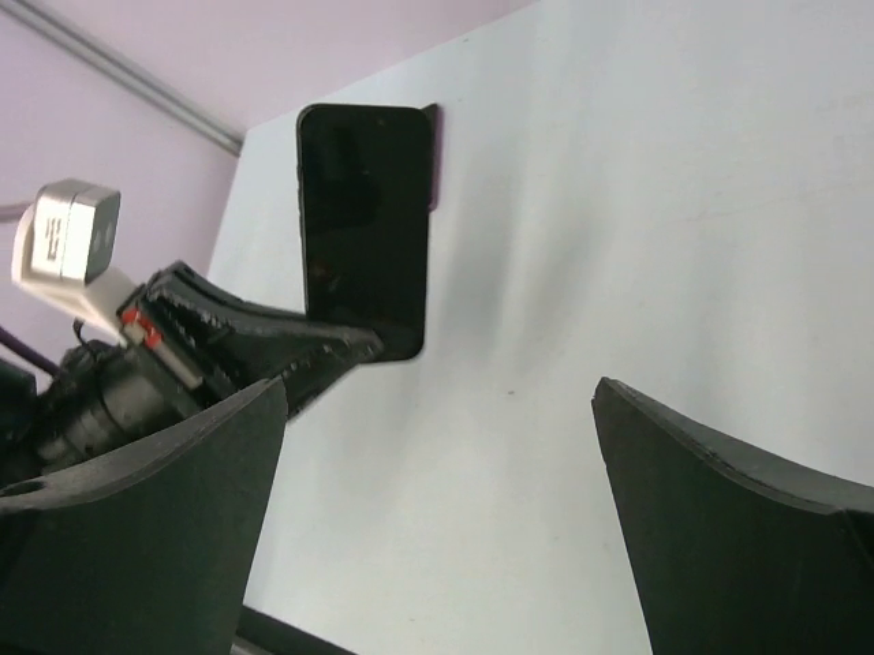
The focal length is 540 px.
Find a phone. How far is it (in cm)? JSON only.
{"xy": [365, 157], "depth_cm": 27.8}
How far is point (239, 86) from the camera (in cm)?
81.5
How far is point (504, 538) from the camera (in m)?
0.438
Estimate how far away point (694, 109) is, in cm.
45.1
